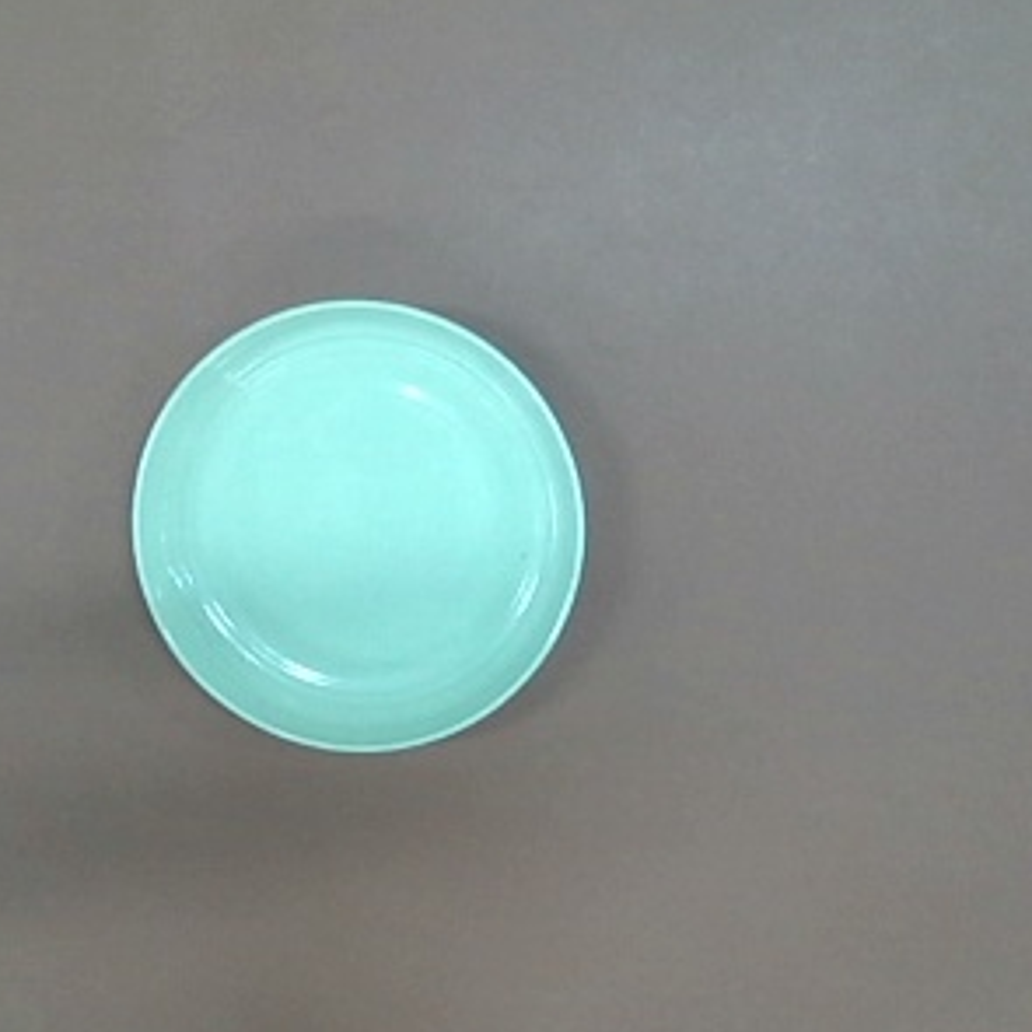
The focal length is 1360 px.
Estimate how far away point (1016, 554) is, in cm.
60.1
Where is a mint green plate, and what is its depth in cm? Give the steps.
Location: (358, 519)
Endpoints: (134, 526), (582, 526)
Span in pixels = 582 - 134 = 448 px
Physical span ~ 19.7 cm
Depth = focal length * physical span / span in pixels = 1360 * 19.7 / 448 = 59.8 cm
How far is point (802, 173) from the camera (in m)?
0.574
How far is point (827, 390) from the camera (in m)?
0.592
